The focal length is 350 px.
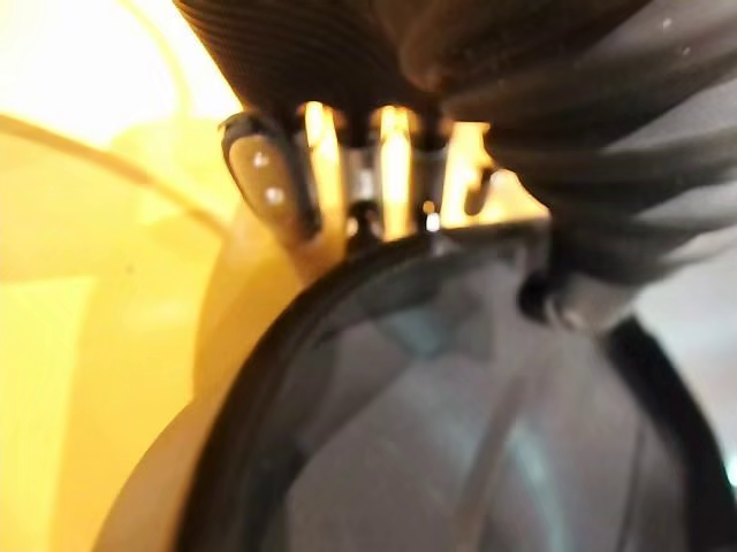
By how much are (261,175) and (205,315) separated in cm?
4.2

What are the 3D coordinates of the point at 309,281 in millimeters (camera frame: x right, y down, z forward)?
(-20, -1, 100)

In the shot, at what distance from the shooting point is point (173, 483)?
8.8cm

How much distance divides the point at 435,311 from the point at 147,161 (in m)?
0.092

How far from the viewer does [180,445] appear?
0.095 m

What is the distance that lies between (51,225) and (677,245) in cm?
17.3

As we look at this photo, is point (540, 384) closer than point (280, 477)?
No

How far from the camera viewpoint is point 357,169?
9.4 centimetres

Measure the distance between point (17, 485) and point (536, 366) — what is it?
171 millimetres

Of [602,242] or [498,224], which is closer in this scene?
[602,242]

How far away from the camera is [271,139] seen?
0.072 metres

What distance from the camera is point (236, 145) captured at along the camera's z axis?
6.8cm

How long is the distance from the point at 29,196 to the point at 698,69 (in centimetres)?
16.9

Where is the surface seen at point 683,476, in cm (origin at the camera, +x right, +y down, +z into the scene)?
(13.1, 8.2, 14.7)

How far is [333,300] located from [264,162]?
1.49 inches

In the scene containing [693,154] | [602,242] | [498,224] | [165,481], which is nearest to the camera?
[693,154]

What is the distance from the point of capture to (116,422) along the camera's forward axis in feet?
0.268

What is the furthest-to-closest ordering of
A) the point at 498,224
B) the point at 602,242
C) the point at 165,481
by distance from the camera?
the point at 498,224 > the point at 165,481 > the point at 602,242

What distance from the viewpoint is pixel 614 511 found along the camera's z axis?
118mm

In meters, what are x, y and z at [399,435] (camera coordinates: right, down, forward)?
(0.005, 0.039, 0.090)

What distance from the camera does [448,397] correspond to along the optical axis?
10.3 centimetres

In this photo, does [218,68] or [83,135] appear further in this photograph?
[83,135]

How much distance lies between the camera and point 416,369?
0.101 meters
